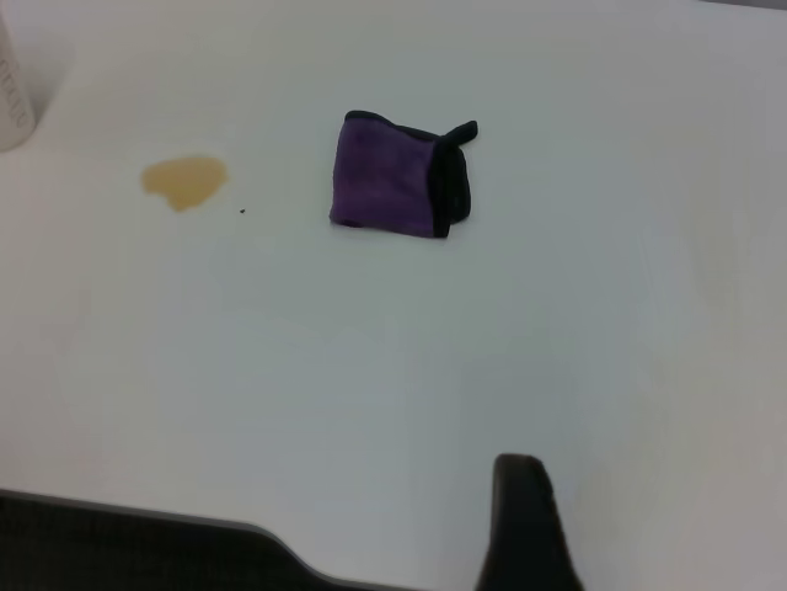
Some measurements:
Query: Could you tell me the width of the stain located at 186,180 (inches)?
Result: Approx. 2.7in
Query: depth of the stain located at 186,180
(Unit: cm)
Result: Approx. 61.5cm
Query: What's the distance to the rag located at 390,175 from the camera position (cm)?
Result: Approx. 60.7cm
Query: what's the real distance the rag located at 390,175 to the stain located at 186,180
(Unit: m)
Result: Approx. 0.167m
